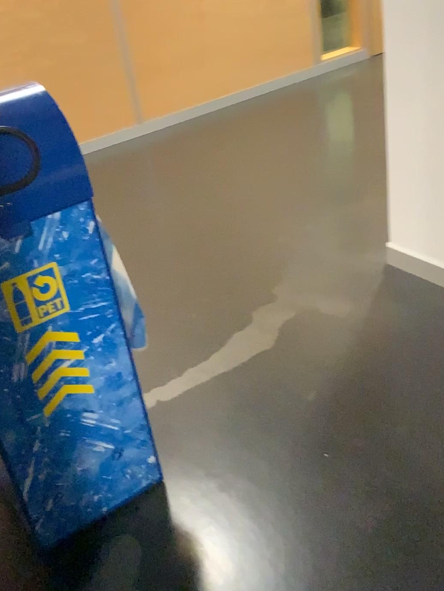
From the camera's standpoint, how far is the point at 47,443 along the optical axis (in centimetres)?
169

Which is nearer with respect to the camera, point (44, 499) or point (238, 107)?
point (44, 499)

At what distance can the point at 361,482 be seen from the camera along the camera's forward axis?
1.80 m

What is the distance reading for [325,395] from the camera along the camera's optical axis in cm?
212

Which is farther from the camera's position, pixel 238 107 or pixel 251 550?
pixel 238 107

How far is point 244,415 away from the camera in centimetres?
209

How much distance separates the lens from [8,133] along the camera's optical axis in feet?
4.51

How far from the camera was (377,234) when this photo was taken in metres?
2.98

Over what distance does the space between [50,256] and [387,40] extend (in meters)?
1.42

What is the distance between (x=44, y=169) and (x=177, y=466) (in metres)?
0.94

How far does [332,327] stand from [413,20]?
104 centimetres

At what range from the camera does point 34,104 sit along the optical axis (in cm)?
143

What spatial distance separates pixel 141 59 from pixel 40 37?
2.38 feet

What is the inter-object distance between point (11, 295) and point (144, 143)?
3.17 meters

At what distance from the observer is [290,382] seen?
86.4 inches

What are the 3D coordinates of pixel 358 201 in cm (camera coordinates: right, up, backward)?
(65, 45, -329)

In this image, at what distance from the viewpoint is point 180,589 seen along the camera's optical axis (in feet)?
5.29

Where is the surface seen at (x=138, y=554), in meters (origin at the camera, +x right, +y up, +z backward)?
(-0.21, -0.63, -1.71)

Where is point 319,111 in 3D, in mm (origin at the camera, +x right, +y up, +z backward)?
(654, 1238, -4574)

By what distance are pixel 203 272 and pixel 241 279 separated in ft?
0.59
